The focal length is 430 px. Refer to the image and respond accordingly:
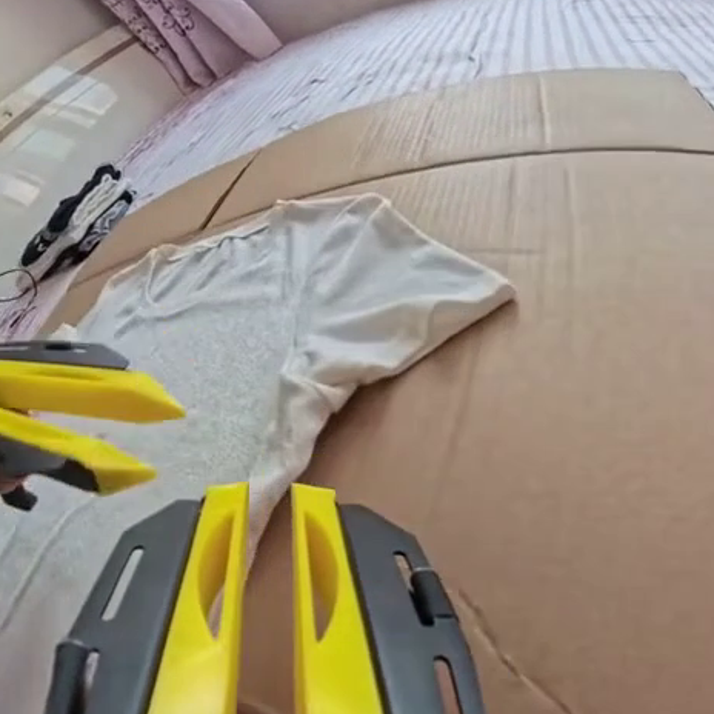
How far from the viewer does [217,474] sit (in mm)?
278

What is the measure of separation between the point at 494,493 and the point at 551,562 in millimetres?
44

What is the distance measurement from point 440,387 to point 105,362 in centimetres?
18.6

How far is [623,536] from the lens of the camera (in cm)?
16.6

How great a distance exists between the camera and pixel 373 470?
0.787 feet

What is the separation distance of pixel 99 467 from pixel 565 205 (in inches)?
14.36

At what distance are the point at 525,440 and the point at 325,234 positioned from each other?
283mm

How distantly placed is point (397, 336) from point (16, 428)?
23.4cm

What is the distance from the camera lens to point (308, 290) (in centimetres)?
37.7

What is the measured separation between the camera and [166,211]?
31.75 inches

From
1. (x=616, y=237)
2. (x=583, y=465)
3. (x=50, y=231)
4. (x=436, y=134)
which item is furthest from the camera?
(x=50, y=231)

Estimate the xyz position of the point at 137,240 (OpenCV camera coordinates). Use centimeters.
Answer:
(-41.0, -25.1, 78.5)

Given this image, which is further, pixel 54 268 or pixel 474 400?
pixel 54 268

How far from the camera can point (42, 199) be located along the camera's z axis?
53.65 inches

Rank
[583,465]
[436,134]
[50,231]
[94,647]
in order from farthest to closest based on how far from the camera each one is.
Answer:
[50,231] → [436,134] → [583,465] → [94,647]

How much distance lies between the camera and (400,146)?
1.686 feet

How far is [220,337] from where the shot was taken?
39.3 centimetres

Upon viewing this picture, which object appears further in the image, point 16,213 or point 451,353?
point 16,213

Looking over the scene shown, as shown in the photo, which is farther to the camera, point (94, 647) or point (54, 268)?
point (54, 268)

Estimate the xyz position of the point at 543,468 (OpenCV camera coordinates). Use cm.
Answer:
(9.4, 4.9, 20.3)

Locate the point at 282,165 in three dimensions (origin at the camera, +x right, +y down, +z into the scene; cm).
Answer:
(-10.0, -29.8, 64.8)

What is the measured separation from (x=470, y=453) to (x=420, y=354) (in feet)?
0.261

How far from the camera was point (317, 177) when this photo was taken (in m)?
0.555
